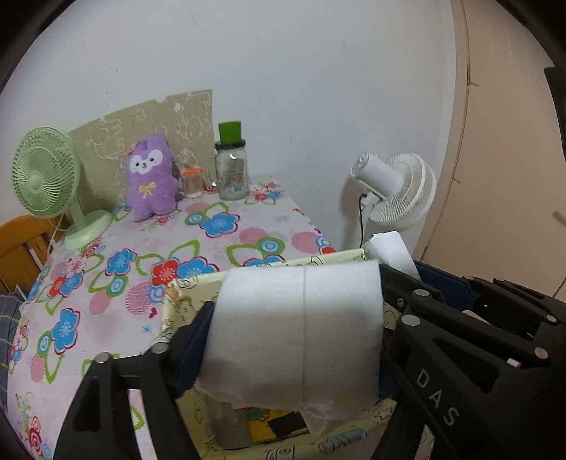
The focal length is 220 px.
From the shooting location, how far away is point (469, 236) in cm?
78.2

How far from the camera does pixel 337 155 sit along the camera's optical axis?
0.70 metres

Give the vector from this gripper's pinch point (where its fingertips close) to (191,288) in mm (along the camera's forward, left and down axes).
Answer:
(46, 82, 2)

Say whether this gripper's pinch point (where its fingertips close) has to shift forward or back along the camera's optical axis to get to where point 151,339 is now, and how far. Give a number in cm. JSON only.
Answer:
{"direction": "forward", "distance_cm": 9.3}

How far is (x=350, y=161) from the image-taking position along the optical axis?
0.73 meters

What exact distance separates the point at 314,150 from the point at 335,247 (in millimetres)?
465

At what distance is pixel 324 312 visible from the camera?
3.10 inches

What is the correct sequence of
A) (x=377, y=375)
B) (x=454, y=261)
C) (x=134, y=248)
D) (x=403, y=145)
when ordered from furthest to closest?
(x=454, y=261)
(x=403, y=145)
(x=134, y=248)
(x=377, y=375)

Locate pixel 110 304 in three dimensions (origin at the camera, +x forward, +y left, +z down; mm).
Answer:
(255, 278, 91)

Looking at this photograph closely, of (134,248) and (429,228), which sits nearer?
(134,248)

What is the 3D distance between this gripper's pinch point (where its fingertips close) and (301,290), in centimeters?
4.8

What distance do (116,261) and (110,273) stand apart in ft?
0.11

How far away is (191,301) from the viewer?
0.18m

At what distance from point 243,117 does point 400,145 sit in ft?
2.10

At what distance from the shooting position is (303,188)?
73.3 centimetres

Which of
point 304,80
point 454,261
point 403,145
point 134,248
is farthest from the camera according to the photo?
point 454,261

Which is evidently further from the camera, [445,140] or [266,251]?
[445,140]

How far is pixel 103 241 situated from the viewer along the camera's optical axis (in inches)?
15.14

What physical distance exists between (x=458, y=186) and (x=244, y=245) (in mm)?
1050

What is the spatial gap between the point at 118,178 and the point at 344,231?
884mm

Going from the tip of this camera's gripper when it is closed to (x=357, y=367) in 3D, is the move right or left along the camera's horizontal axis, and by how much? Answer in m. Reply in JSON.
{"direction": "right", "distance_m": 0.026}

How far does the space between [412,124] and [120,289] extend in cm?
108.6

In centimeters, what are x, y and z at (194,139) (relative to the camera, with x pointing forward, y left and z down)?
(51.3, 25.2, -29.7)

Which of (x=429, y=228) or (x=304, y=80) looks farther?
(x=429, y=228)

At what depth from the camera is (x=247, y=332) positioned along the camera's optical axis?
7.9 cm

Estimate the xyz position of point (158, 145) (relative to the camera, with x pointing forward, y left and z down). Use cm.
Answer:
(44.2, 32.3, -25.8)

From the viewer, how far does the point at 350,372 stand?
6.7 centimetres
